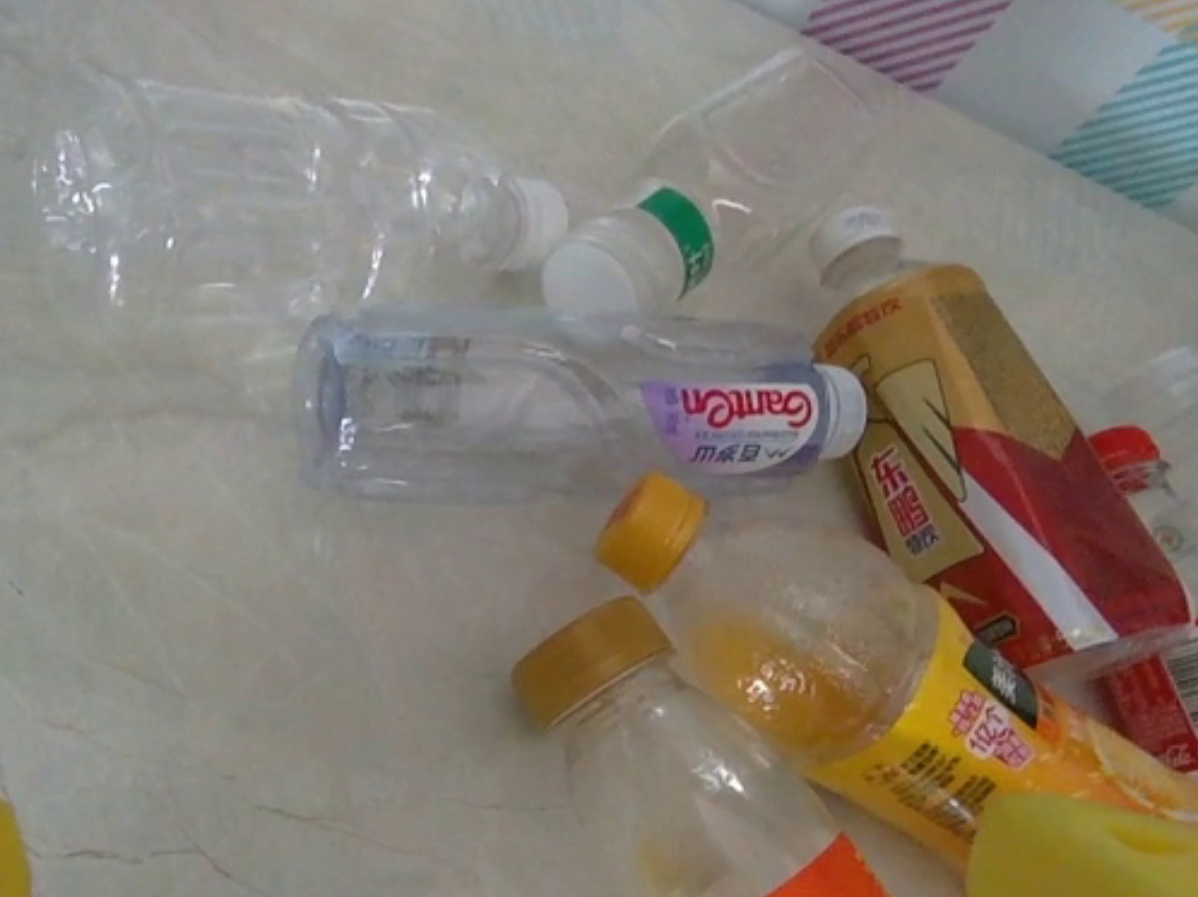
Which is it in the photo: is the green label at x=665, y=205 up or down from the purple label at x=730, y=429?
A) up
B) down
A
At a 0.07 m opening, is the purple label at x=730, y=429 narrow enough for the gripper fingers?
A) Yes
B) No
A
